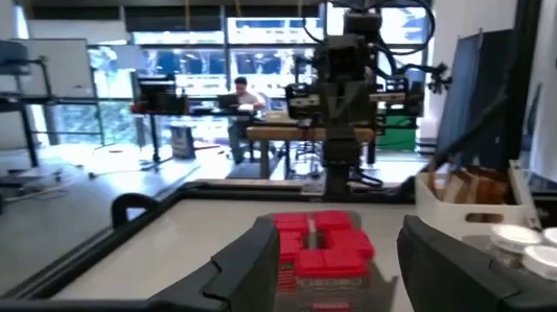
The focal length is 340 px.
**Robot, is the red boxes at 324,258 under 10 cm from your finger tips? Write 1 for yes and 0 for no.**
0

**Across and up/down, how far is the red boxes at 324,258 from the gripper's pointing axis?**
right by 0.6 cm and down by 12.5 cm

